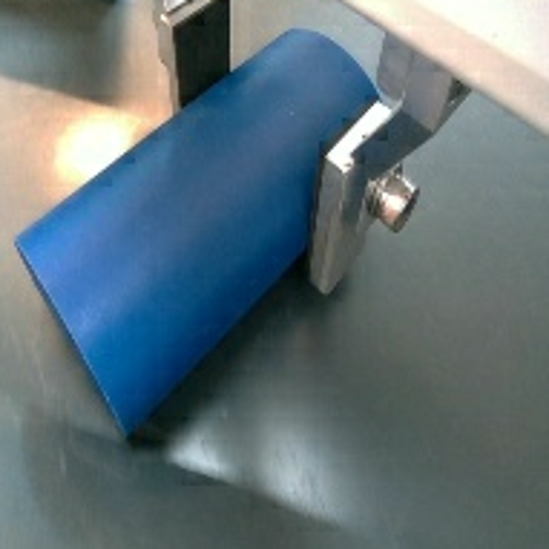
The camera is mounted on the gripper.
### Taking the point at (265, 510) as the reference, how far behind it is the point at (418, 162) in depth?
A) 1.6 cm B) 3.2 cm C) 6.4 cm D) 12.9 cm
C

### The point at (90, 61) further away than the point at (538, 395)?
A) No B) Yes
B

### When you look at this photo, can you tell me which of the two, the point at (533, 205) or the point at (280, 521), is positioned farther away from the camera that took it?
A) the point at (280, 521) B) the point at (533, 205)
B

### depth from camera for the point at (125, 35)
A) 12.9 cm B) 18.6 cm
B

### Distance, the point at (538, 395) to the point at (125, 35)?
A) 18.2 cm B) 10.6 cm
A

### How long would a straight line from the point at (418, 162) to the point at (280, 521) be?
A) 11.2 cm B) 17.3 cm
A

